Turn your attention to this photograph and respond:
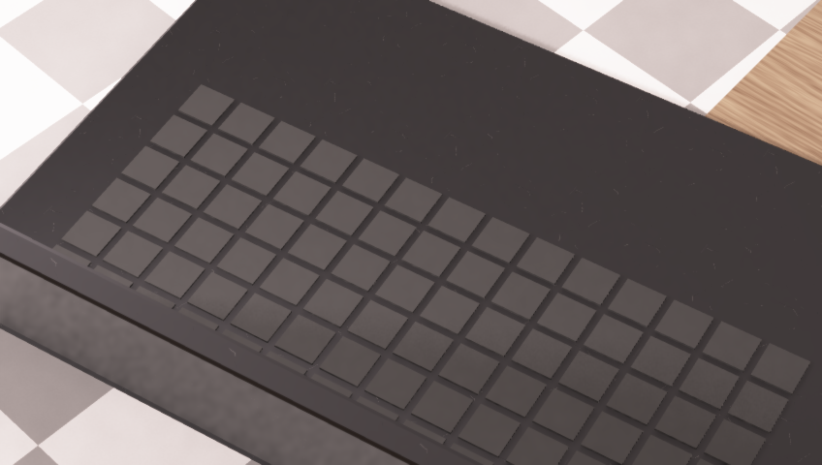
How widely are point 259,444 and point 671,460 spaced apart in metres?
0.15

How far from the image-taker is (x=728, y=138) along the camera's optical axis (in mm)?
797

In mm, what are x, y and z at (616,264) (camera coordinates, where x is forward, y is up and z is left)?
(758, -12, -76)

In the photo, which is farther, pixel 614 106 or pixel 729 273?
pixel 614 106

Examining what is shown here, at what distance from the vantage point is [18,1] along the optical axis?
2.836 feet

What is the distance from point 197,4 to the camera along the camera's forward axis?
0.84m

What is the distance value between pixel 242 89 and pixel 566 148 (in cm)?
13.1

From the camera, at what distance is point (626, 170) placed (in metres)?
0.79

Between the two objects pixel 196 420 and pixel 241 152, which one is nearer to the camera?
pixel 196 420

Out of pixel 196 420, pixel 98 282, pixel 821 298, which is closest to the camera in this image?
pixel 98 282

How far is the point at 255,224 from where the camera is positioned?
76.8cm

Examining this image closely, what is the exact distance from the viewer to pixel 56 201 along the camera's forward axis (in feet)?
2.55

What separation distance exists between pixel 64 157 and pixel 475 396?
0.19m

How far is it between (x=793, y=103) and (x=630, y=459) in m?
0.20

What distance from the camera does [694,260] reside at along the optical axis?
75.9cm

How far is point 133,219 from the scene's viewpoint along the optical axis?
77.1 centimetres

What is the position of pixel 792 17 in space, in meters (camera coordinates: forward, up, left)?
(0.859, 0.090, -0.160)

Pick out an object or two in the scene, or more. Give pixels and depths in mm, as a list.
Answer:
- laptop (423, 250): 761 mm
